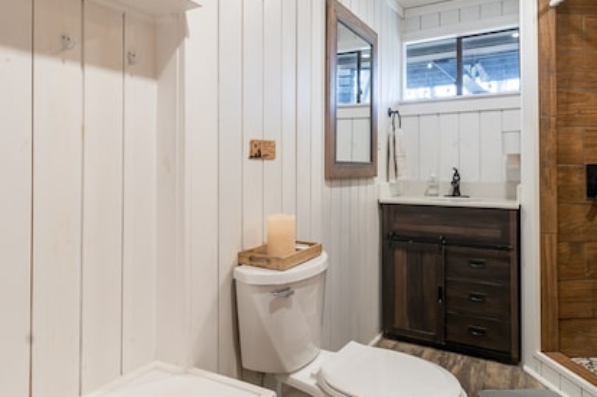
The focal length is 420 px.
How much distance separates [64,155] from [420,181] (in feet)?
9.02

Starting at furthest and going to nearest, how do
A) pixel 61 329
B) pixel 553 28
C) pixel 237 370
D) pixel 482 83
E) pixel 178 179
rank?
pixel 482 83
pixel 553 28
pixel 237 370
pixel 178 179
pixel 61 329

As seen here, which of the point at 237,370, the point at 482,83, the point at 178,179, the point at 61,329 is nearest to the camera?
the point at 61,329

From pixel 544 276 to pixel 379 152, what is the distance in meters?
1.20

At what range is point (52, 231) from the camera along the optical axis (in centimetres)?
99

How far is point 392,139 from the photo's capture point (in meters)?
3.08

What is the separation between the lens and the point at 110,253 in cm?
114

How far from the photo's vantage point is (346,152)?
2355mm

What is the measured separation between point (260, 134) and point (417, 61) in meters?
2.22

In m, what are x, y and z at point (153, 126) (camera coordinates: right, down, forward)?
(-0.45, -0.22, 1.25)

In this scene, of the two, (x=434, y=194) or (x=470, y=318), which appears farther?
(x=434, y=194)

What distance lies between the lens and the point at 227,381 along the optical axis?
3.91ft

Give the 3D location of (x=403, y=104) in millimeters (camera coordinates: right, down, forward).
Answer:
(809, -741, 3289)

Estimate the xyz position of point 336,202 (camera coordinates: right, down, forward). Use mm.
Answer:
(198, 16, 2263)

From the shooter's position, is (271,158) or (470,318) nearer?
(271,158)

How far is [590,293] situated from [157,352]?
2.52 metres

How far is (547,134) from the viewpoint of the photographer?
2.49 metres

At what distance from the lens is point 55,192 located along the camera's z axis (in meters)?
0.99

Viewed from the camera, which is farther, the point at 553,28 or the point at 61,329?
the point at 553,28

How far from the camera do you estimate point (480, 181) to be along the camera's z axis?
10.1ft

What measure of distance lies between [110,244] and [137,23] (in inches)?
25.4

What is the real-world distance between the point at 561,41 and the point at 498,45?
2.03ft

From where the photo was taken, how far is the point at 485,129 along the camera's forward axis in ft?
9.96
